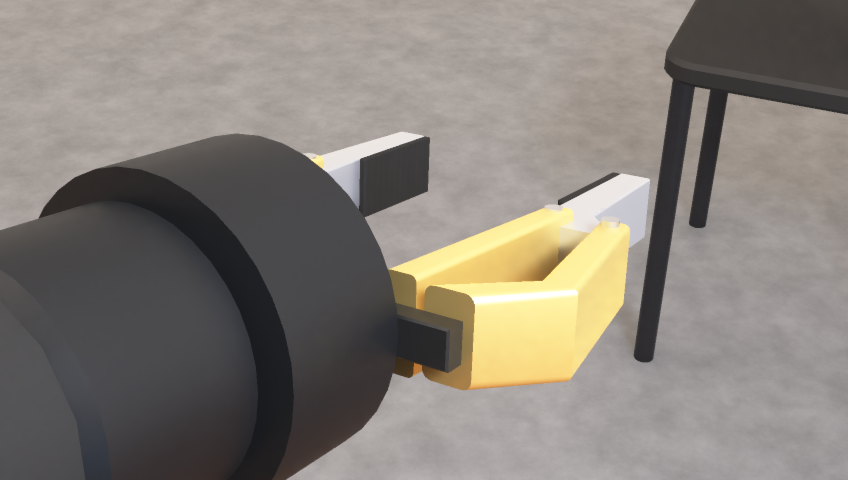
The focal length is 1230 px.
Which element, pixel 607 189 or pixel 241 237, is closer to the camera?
pixel 241 237

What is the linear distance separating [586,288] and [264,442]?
7.5 centimetres

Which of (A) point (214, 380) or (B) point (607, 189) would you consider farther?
(B) point (607, 189)

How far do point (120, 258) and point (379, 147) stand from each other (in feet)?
0.52

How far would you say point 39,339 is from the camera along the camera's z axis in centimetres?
19.2

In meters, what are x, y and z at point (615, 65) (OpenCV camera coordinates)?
(0.396, -0.361, 2.534)

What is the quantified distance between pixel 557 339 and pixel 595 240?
1.41 inches

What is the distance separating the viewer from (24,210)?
2025 mm

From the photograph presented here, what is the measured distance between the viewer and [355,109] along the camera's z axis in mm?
2348

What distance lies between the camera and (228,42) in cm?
259.5

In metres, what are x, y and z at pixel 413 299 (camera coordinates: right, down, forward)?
(-0.002, 0.012, 0.253)

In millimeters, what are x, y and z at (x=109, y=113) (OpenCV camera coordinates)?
(-594, -239, 2317)

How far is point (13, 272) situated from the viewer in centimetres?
19.7

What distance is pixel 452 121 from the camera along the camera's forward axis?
231.4cm

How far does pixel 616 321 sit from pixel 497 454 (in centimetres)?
34.1

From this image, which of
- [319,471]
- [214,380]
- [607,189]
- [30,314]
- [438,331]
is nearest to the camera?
[30,314]

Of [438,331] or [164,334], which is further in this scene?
[438,331]

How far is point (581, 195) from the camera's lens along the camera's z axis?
0.32 metres

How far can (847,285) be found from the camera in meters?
1.89

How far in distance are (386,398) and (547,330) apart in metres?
1.41

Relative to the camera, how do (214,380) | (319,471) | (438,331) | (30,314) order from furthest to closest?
(319,471) > (438,331) > (214,380) > (30,314)

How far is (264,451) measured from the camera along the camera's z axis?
9.08 inches

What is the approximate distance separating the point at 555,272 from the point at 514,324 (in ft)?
0.06
